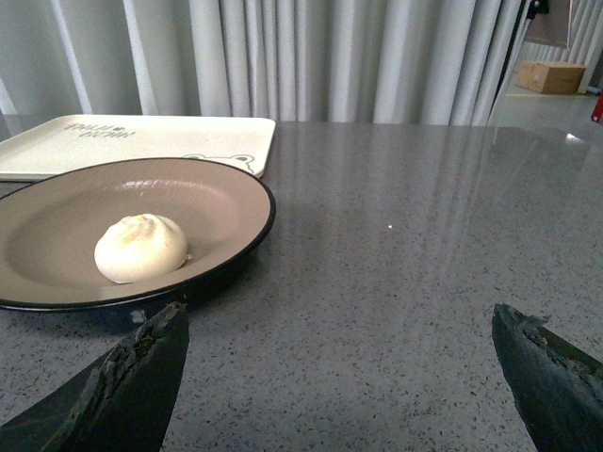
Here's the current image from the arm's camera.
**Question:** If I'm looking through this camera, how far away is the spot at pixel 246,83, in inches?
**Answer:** 26.9 inches

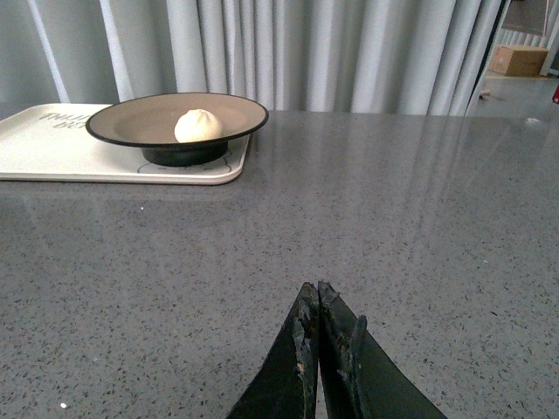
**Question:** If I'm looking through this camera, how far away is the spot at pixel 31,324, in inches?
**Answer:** 9.0 inches

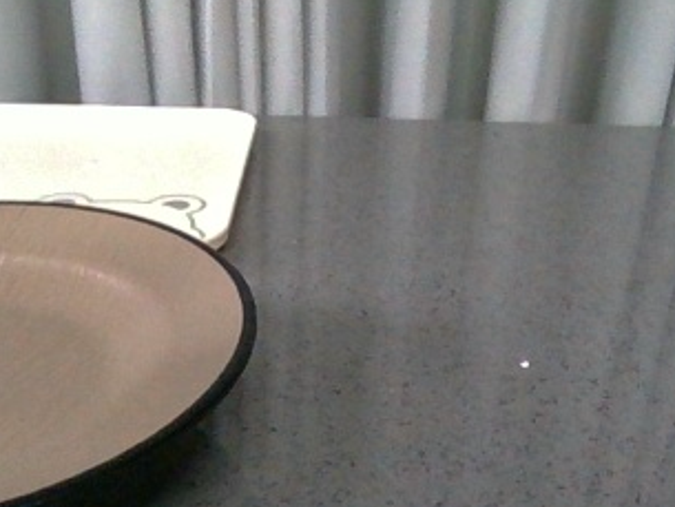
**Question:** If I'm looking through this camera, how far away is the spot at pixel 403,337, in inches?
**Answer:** 15.4 inches

